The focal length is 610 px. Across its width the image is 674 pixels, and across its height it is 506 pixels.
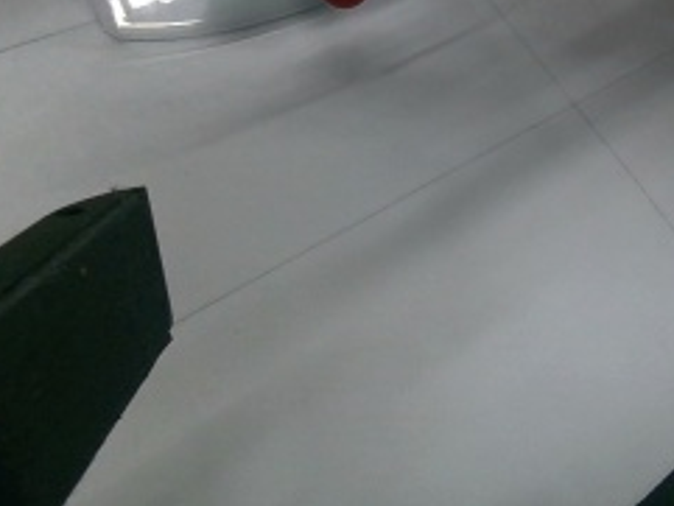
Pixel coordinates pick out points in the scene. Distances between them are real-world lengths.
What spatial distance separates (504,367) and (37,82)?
150mm

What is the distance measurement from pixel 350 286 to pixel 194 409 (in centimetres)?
5.0

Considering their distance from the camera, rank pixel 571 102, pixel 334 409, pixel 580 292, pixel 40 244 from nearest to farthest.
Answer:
pixel 40 244 < pixel 334 409 < pixel 580 292 < pixel 571 102

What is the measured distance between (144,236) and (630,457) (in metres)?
0.14

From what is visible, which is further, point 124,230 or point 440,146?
point 440,146

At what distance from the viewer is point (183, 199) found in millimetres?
171

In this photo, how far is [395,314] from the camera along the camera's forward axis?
0.16m

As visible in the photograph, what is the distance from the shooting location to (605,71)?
0.21 metres

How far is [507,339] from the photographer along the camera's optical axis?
165 mm

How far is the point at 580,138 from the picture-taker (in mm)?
195

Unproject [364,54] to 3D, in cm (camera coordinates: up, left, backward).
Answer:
(6.4, -1.0, -19.7)

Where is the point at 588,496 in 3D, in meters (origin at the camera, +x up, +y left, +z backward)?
(-0.064, -0.066, -0.151)

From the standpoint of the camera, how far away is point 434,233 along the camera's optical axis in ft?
0.57

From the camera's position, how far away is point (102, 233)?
0.227ft

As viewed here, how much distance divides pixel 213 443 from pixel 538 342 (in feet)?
0.29

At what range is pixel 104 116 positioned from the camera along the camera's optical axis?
17.8cm

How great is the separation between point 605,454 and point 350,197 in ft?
0.33

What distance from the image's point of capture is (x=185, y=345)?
15.6cm

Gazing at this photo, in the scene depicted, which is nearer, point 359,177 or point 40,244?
point 40,244

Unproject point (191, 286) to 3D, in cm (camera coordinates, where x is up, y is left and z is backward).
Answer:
(-0.9, 3.6, -16.2)

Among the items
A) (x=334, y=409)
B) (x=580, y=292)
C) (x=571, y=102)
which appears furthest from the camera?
(x=571, y=102)

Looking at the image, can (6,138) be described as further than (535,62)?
No
